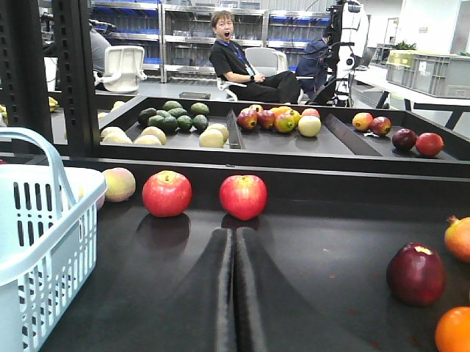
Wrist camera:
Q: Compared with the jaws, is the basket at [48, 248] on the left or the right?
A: left
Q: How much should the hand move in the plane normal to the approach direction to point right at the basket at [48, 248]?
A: 0.187 m left; 0.144 m down
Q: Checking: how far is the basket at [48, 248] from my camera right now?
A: 0.375 m
